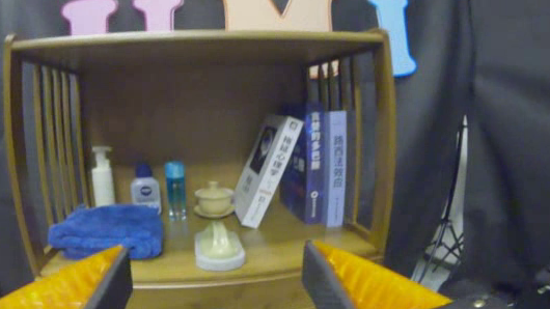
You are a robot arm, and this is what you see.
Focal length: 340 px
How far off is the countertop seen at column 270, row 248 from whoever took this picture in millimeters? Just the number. 573
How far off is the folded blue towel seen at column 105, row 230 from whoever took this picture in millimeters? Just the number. 475
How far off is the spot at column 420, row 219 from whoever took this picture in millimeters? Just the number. 1145
